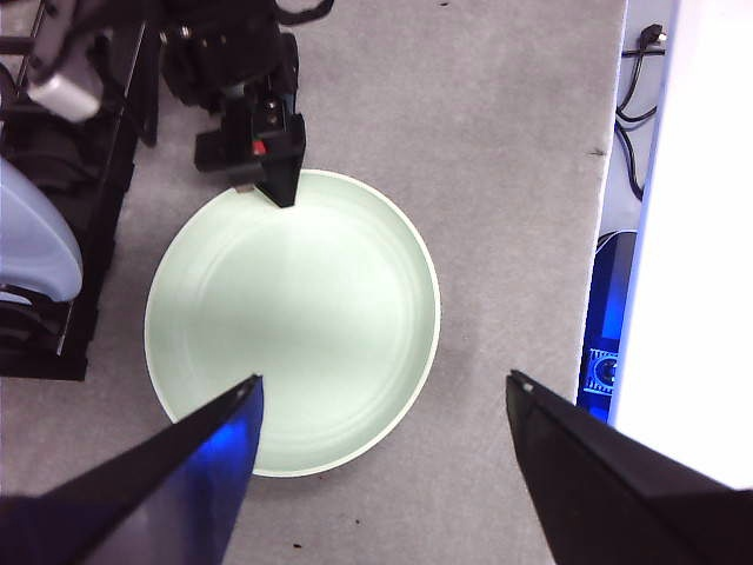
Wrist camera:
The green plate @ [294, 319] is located 24.2 centimetres from the end effector's fingertips.
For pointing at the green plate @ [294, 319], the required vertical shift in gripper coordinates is down.
